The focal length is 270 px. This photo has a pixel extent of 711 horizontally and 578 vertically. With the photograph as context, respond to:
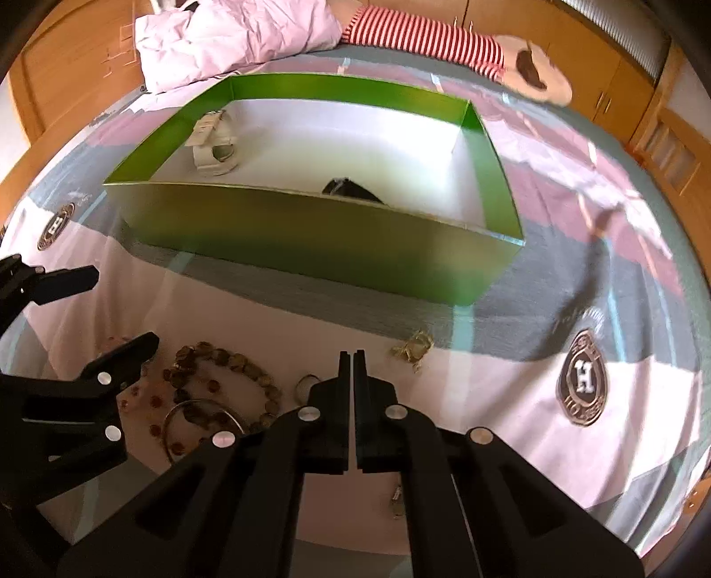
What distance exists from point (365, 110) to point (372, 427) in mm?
292

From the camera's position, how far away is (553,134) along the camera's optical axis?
1.326ft

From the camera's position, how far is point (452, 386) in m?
0.15

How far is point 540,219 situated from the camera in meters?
0.24

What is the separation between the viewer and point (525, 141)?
34.4 cm

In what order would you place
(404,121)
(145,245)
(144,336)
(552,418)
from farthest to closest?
1. (404,121)
2. (145,245)
3. (552,418)
4. (144,336)

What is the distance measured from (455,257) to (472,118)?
0.583 ft

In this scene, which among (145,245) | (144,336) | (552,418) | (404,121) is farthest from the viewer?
(404,121)

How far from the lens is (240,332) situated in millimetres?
158

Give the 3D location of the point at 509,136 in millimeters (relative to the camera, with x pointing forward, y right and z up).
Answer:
(338, 258, 249)

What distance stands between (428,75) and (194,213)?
595 mm

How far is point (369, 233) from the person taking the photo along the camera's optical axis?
0.435 feet

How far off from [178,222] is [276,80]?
20.2 centimetres

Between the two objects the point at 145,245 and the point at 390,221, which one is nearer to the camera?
the point at 390,221

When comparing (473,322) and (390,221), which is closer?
(390,221)

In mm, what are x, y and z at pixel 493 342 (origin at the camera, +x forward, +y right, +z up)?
(167, 97, -36)

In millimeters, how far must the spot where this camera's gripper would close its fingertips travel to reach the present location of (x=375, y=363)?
31

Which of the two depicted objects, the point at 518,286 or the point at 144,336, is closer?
the point at 144,336

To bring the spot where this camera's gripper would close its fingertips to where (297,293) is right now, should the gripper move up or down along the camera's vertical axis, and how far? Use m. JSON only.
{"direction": "up", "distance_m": 0.034}

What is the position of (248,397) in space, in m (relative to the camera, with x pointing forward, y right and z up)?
(0.140, -0.059, -0.061)

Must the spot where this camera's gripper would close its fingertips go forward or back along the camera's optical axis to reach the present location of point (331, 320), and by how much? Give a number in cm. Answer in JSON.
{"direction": "forward", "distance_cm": 3.8}

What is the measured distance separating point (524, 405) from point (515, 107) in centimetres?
64.3

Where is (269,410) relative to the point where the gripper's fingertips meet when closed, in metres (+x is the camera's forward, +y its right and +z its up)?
(0.007, -0.046, -0.030)

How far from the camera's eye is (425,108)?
0.768 ft

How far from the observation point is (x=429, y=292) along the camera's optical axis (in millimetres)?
170

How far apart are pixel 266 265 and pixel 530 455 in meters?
0.22

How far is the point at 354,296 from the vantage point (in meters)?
0.18
